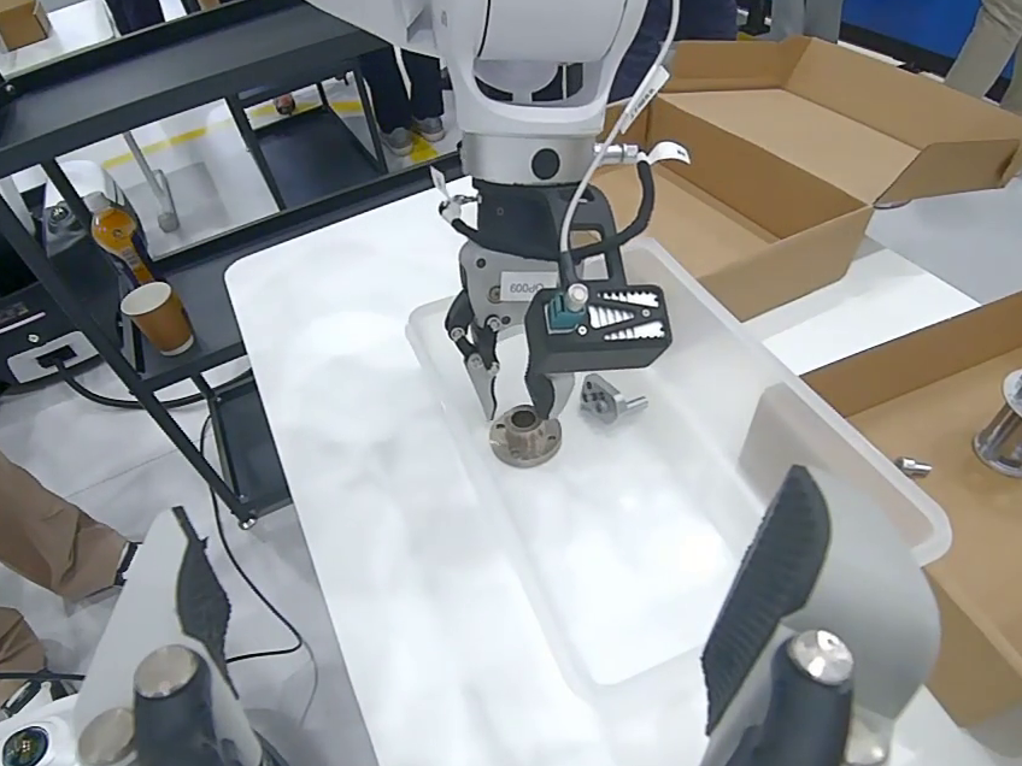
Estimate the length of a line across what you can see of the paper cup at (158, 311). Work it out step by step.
Physical size ≈ 11.6 cm
Endpoints: (136, 288), (190, 345)
Size in pixels = √((190 - 136)² + (345 - 288)²) = 79 px
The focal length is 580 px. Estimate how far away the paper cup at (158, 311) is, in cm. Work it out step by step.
Depth = focal length × physical size / size in pixels = 580 × 11.6 / 79 = 85.2 cm
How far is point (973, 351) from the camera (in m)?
0.435
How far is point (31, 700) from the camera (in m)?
0.961
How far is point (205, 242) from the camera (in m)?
1.076
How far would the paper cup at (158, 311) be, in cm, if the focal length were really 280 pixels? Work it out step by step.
Depth = focal length × physical size / size in pixels = 280 × 11.6 / 79 = 41.1 cm
